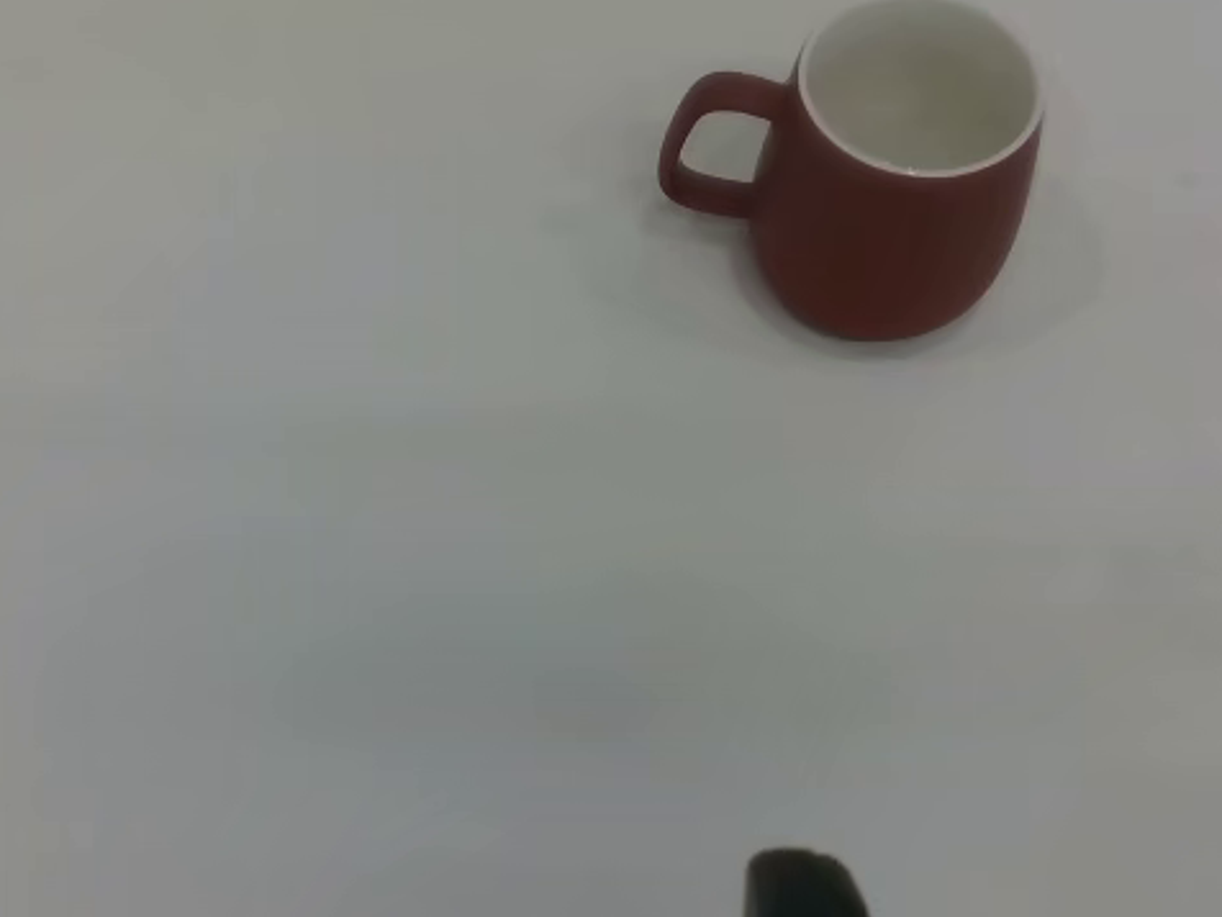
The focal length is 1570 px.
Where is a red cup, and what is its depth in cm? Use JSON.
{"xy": [881, 209], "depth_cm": 50.0}
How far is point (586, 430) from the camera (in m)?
0.56
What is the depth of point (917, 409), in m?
0.56
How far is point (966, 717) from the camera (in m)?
0.51
